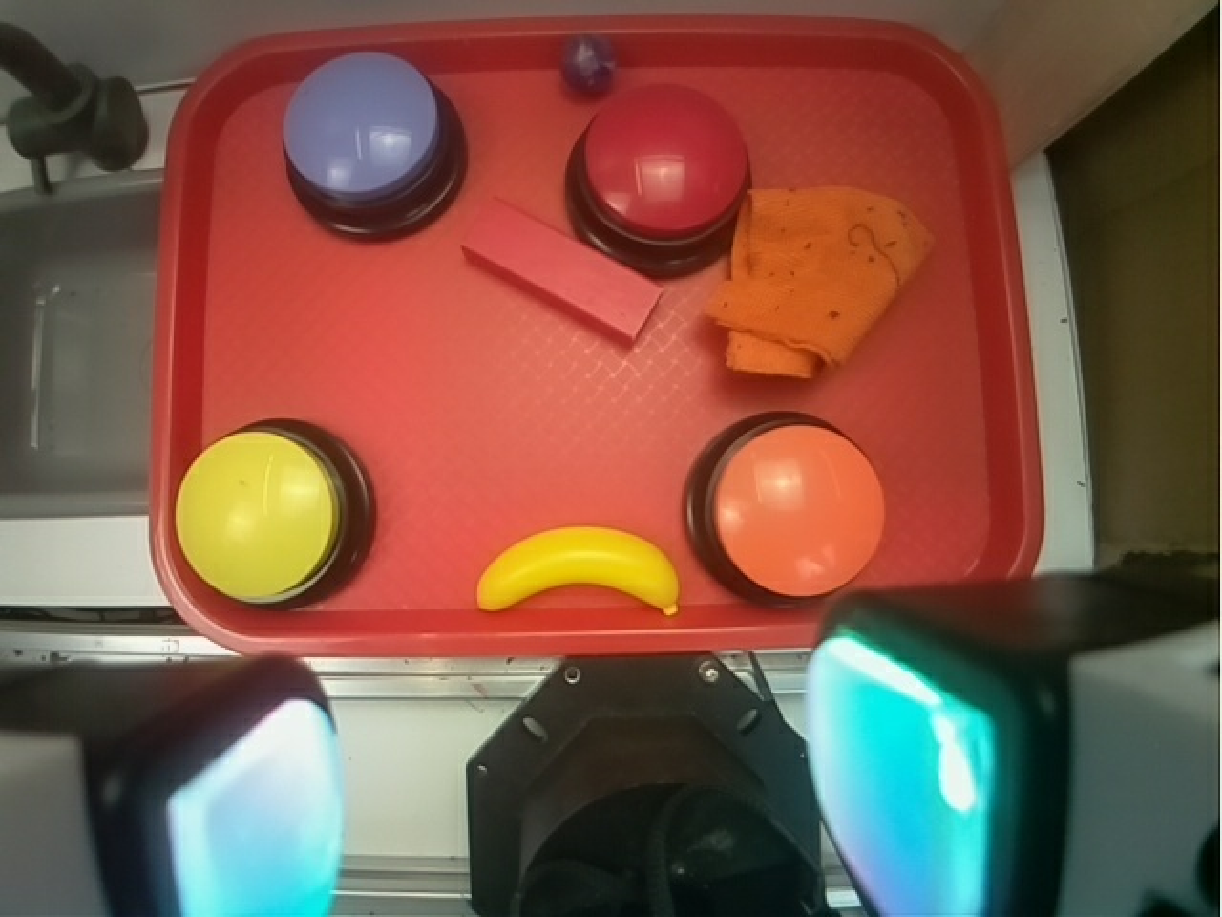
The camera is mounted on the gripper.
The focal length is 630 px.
the cloth how wide
Measure in cm. Round it.
Answer: ~8 cm
